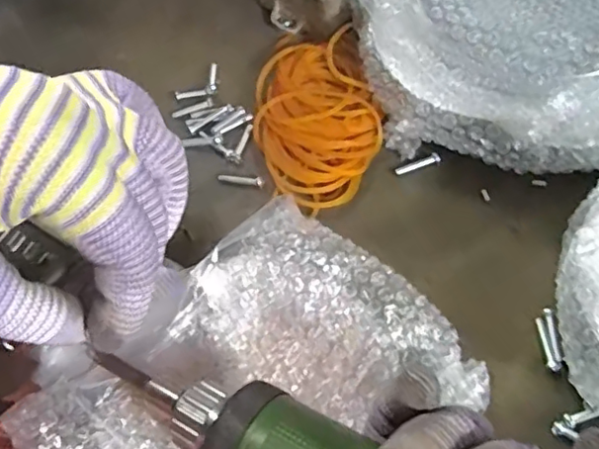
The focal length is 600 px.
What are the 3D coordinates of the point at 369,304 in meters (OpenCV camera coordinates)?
(0.028, 0.032, 0.243)

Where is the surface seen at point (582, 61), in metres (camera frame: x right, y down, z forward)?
(0.118, -0.068, 0.248)

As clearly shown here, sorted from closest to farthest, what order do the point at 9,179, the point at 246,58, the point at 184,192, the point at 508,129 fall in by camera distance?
1. the point at 9,179
2. the point at 184,192
3. the point at 508,129
4. the point at 246,58

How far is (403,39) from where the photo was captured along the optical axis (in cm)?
27.6

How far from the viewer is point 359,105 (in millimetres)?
301

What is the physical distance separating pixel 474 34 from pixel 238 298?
152mm

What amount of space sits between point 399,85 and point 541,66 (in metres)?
0.062

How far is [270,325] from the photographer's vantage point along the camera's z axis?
0.797ft

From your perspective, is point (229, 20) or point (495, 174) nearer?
point (495, 174)

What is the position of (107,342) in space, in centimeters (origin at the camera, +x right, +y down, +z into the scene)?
(-6.7, 4.1, 20.6)

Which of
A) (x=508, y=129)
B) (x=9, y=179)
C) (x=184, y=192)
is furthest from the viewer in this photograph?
(x=508, y=129)

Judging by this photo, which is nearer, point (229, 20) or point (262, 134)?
point (262, 134)

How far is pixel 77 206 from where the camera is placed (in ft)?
0.586

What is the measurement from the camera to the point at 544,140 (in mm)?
260

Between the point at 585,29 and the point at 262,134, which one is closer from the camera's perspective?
the point at 585,29

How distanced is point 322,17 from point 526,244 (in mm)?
159

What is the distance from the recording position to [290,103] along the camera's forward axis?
30.3 cm

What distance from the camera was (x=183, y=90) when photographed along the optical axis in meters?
0.324

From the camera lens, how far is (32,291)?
7.88 inches

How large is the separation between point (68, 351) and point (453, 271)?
0.169 m

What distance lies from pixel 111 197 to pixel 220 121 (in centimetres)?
13.6

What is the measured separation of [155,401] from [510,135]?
0.606 feet

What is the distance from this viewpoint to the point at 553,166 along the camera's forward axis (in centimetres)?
26.6
